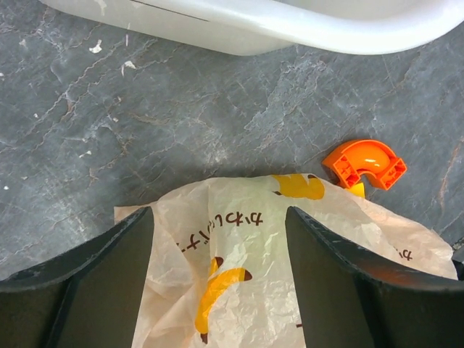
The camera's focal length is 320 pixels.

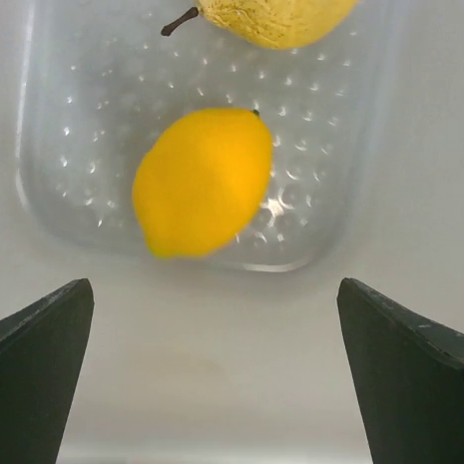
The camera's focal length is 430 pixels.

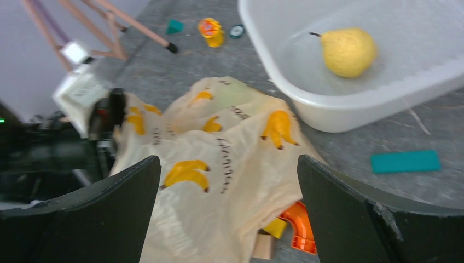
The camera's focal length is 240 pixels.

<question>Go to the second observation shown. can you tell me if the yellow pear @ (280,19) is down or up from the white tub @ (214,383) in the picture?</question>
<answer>up</answer>
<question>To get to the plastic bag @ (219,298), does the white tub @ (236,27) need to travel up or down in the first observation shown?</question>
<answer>down</answer>
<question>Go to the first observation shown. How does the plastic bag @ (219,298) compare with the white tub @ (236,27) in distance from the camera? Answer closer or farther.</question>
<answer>farther</answer>
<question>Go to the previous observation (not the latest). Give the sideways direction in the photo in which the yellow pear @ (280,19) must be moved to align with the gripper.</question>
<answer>left</answer>
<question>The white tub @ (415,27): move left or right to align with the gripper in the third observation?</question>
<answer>left</answer>
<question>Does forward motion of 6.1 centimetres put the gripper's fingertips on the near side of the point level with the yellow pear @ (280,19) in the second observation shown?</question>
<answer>Yes</answer>
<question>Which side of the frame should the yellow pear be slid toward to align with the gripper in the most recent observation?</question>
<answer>left</answer>
